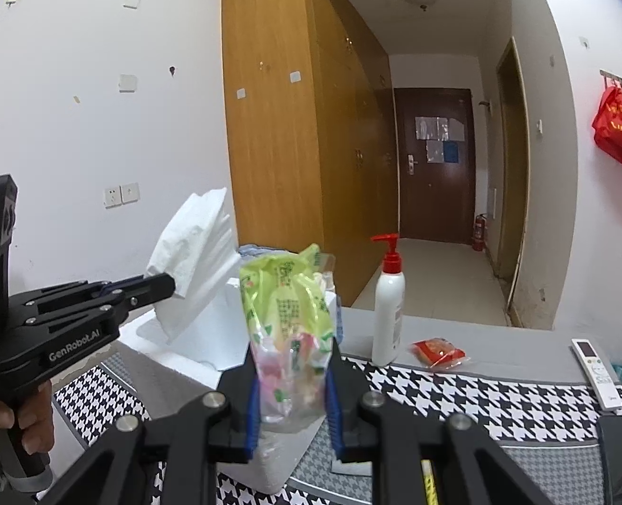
- How far does the camera sit from point (99, 262)? (Unit: centimeters) Reply in plain English.
- Estimated at 98.7 centimeters.
- how far is point (99, 262) from point (327, 234) in real life
(Unit: centimeters) Reply in plain English.
- About 116.8 centimeters, straight-line.
- how far away is point (89, 400) from the camera in this shot
(Unit: centimeters) Reply in plain English.
- Estimated at 32.2 centimeters.
